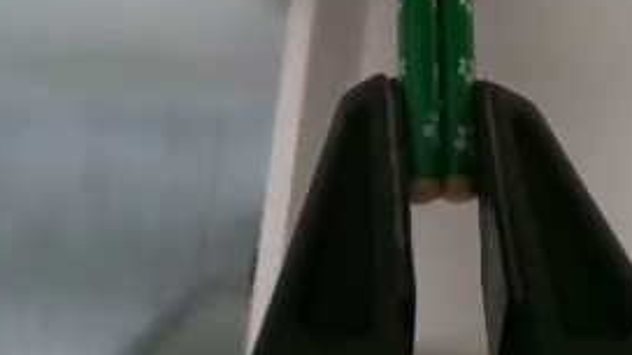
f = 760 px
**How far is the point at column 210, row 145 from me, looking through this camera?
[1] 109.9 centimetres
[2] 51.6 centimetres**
1

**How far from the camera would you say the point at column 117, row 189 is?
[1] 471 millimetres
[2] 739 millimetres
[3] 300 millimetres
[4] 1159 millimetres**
4

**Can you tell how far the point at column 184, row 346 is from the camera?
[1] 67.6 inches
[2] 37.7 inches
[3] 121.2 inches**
2

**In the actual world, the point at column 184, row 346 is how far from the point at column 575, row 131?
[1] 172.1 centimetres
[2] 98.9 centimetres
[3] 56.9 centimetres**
3

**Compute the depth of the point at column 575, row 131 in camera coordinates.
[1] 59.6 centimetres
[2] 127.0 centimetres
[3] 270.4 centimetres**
1

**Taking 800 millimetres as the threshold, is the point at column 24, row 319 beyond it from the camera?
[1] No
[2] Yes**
2

